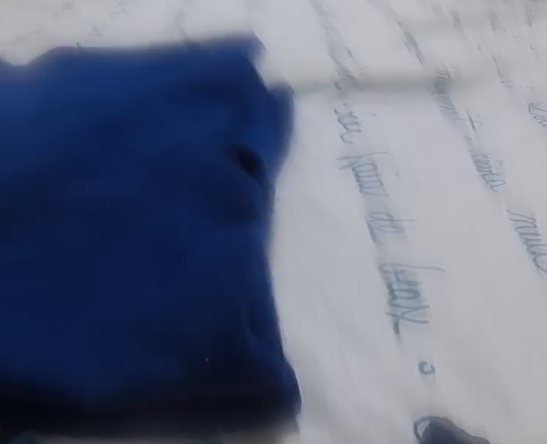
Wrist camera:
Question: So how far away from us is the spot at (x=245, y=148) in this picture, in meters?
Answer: 0.196 meters.

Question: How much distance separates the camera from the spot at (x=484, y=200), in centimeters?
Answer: 25.8 centimeters.

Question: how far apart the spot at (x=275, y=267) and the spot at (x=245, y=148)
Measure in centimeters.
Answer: 4.3 centimeters.

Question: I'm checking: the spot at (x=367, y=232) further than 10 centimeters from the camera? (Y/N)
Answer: Y.

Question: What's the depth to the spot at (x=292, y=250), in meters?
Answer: 0.217 meters.

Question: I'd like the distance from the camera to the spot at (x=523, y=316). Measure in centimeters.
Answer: 19.2 centimeters.

